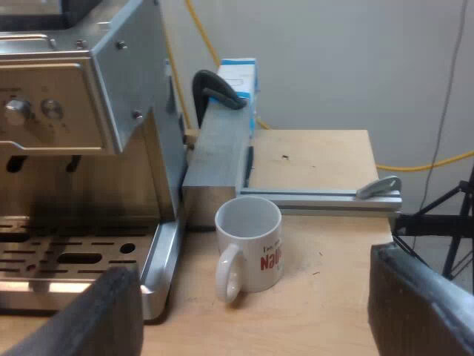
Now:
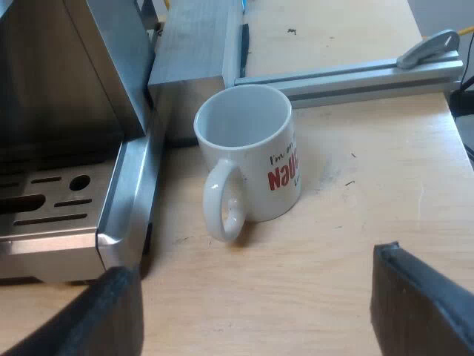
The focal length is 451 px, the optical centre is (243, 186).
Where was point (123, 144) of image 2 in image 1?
[160, 224]
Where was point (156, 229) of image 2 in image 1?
[174, 289]
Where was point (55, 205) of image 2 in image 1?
[109, 262]
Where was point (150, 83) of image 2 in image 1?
[184, 185]
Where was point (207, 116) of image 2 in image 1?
[224, 213]
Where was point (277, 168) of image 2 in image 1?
[267, 255]
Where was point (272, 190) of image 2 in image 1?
[262, 270]
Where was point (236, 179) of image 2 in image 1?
[239, 259]
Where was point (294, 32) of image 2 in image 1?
[286, 158]
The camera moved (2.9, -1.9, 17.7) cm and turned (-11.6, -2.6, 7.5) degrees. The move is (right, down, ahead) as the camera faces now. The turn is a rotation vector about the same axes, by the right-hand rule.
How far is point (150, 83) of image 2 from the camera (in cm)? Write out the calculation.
In image 1: (184, 185)
Lens distortion: small
Corrected for the turn = (184, 185) rotated by (11.6, 2.6, -7.5) degrees = (198, 99)
Disparity in x = 198 - 150 = 48 px
Pixels from centre = 198 - 243 = -45 px
Depth = (focal length × move right - pixels from centre × move ahead) / disparity = (451 × 2.9 - (-45) × 17.7) / 48 = (1307.9 - (-796.5)) / 48 = 2104.4 / 48 = 43.8 cm
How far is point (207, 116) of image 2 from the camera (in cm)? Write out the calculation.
In image 1: (224, 213)
Lens distortion: small
Corrected for the turn = (224, 213) rotated by (11.6, 2.6, -7.5) degrees = (242, 122)
Disparity in x = 242 - 207 = 35 px
Pixels from centre = 242 - 243 = -1 px
Depth = (focal length × move right - pixels from centre × move ahead) / disparity = (451 × 2.9 - (-1) × 17.7) / 35 = (1307.9 - (-17.7)) / 35 = 1325.6 / 35 = 37.9 cm
